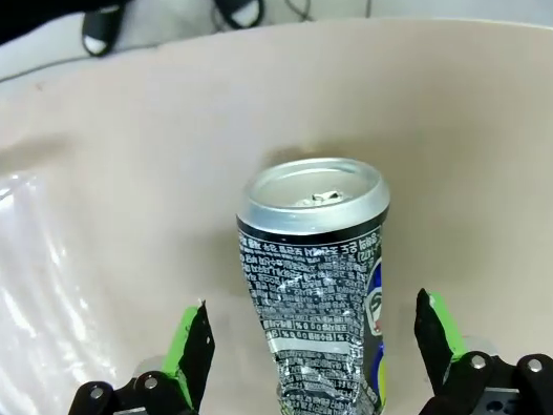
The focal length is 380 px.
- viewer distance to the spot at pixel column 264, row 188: 12.2 centimetres
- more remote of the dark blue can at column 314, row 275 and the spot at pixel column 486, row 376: The dark blue can at column 314, row 275
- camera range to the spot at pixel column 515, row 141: 13.3 centimetres
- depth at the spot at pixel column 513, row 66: 12.1 centimetres
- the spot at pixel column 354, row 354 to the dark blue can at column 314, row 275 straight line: 3.7 centimetres
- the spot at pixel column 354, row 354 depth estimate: 12.6 centimetres
